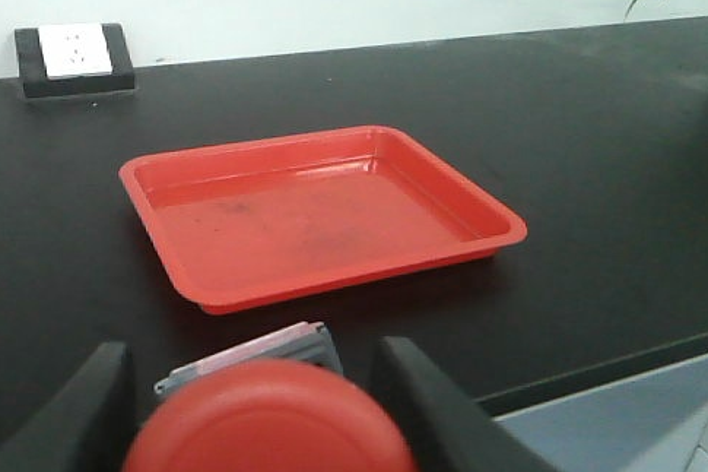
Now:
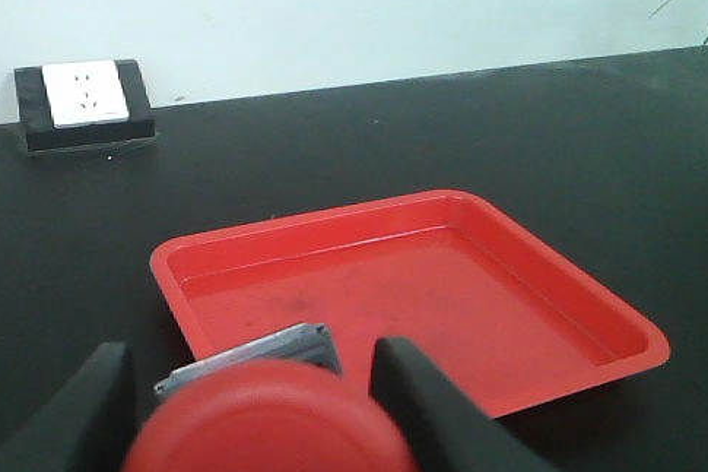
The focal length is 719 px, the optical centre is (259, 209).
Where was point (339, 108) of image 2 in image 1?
[299, 69]
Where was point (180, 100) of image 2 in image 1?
[160, 61]
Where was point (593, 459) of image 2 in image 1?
[455, 308]
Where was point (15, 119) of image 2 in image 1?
[15, 73]
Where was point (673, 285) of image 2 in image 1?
[554, 199]
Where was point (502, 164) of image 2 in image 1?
[433, 112]
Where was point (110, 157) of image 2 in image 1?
[95, 104]
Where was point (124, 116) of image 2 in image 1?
[108, 70]
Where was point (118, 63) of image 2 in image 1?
[105, 26]
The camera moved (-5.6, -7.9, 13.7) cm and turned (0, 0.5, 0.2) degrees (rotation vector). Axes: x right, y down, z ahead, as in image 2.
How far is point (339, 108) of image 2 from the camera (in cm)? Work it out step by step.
In image 1: (299, 69)
Lens distortion: small
Corrected for the turn = (299, 69) rotated by (0, -0.5, -0.2) degrees = (292, 69)
Shift in x = 292 - 339 = -47 px
Pixels from centre = 292 - 259 = 33 px
Depth = (focal length · move right - pixels from centre · move ahead) / shift = (719 · (-5.6) - 33 · 13.7) / (-47) = (-4026.4 - 452.1) / (-47) = -4478.5 / (-47) = 95.3 cm
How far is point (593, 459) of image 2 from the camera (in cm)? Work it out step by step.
In image 1: (455, 308)
Lens distortion: small
Corrected for the turn = (455, 308) rotated by (0, -0.5, -0.2) degrees = (449, 307)
Shift in y = 307 - 459 = -152 px
Pixels from centre = 307 - 209 = 98 px
Depth = (focal length · move down - pixels from centre · move ahead) / shift = (719 · (-7.9) - 98 · 13.7) / (-152) = (-5680.1 - 1342.6) / (-152) = -7022.7 / (-152) = 46.2 cm
